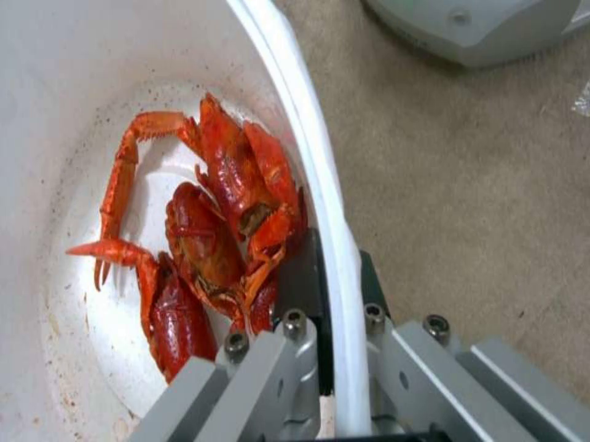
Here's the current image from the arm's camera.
<question>Quick check: how far is the spot at pixel x=94, y=200 from the spot at pixel x=426, y=70?
Options: 1116 millimetres | 224 millimetres | 653 millimetres | 383 millimetres</question>
<answer>653 millimetres</answer>
<question>Please identify which of the spot at pixel x=94, y=200 and the spot at pixel x=13, y=121 is nearest the camera.
Options: the spot at pixel x=13, y=121 | the spot at pixel x=94, y=200</question>
<answer>the spot at pixel x=13, y=121</answer>
<question>Report the point-to-point distance between the spot at pixel x=575, y=99 and the spot at pixel x=13, y=121.
Options: 1622 millimetres | 3320 millimetres | 792 millimetres | 6796 millimetres</question>
<answer>792 millimetres</answer>
<question>How far into the scene is the spot at pixel x=7, y=318, counting from the camera?
Options: 190 millimetres | 63 millimetres | 109 millimetres | 329 millimetres</question>
<answer>190 millimetres</answer>
